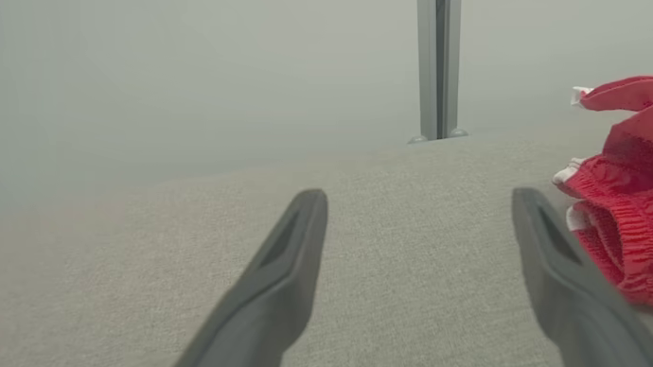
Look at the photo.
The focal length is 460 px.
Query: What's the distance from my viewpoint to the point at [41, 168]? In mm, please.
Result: 780 mm, roughly.
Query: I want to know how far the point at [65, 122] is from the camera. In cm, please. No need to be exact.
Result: Roughly 75 cm.
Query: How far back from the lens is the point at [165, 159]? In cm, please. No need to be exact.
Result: I'd say 79 cm.
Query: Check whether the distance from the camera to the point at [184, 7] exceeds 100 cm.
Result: no
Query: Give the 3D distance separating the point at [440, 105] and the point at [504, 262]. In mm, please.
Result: About 549 mm apart.
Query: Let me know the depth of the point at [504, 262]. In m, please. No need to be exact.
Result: Maybe 0.28 m.
